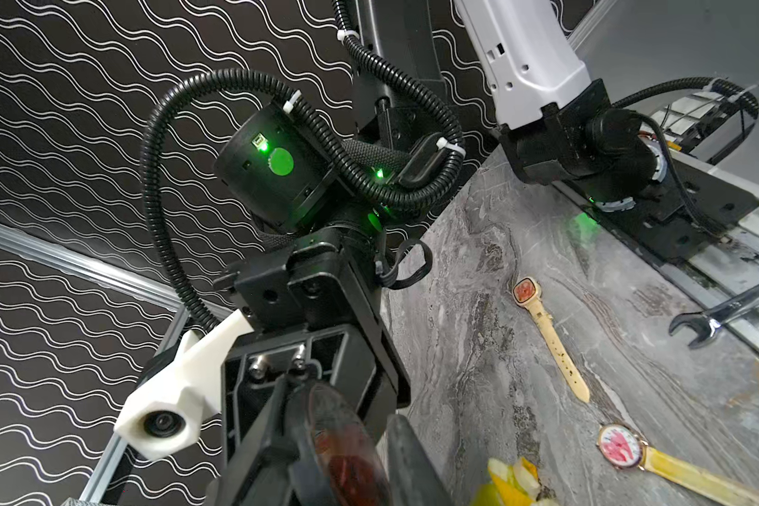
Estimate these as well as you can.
Getting the TCP in line with the black strap seen at x=388, y=279 takes 19 millimeters to the right and 6 millimeters up.
Relative to the jaws, the side-to-side position of the watch dial seen at x=620, y=447 is 224 millimeters to the right.
The gripper, to aim squarely at the watch dial seen at x=620, y=447, must move in the image down.
